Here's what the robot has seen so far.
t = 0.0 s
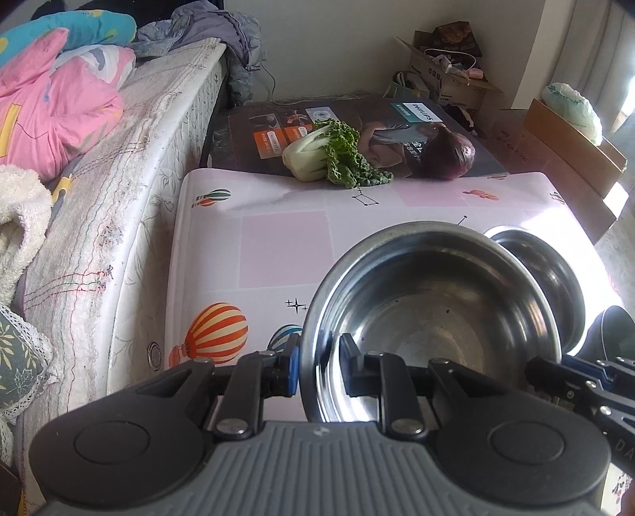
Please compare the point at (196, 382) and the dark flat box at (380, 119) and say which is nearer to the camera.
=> point at (196, 382)
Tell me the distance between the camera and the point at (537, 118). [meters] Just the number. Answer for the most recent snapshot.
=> 0.686
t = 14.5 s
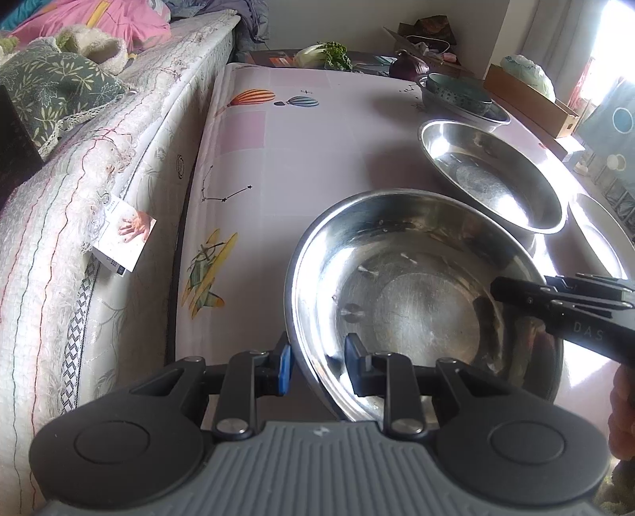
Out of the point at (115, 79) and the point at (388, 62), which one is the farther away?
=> point at (388, 62)
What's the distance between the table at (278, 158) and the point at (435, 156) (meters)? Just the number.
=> 0.180
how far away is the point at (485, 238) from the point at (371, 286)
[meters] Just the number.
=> 0.101
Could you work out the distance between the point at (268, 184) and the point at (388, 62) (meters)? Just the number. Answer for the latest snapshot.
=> 0.820
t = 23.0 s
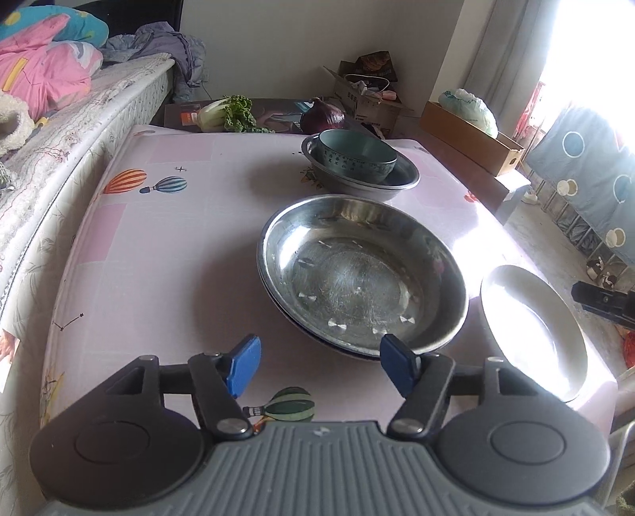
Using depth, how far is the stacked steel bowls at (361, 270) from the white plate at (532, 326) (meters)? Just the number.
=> 0.239
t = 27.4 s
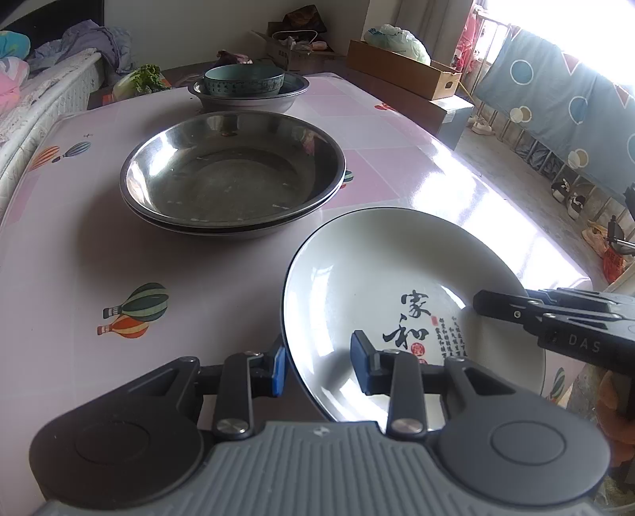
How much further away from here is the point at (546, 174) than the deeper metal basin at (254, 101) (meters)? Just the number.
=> 1.456
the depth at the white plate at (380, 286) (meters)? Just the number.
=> 0.200
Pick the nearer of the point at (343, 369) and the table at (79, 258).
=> point at (343, 369)
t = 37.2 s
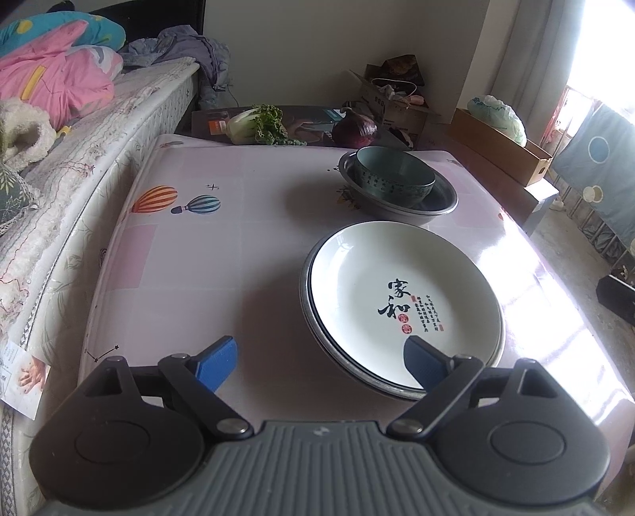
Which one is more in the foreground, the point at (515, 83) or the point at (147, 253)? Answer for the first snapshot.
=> point at (147, 253)
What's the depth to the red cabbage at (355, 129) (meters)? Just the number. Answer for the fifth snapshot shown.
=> 0.592
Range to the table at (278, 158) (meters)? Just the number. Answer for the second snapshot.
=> 0.285
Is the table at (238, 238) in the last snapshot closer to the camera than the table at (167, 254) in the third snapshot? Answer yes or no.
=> no
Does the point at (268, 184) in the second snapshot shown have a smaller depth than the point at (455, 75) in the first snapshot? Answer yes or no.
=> yes
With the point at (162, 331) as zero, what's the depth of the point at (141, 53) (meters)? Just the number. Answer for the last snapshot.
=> 0.705
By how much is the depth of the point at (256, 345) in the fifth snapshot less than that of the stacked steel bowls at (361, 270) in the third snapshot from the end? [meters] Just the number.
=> 0.062
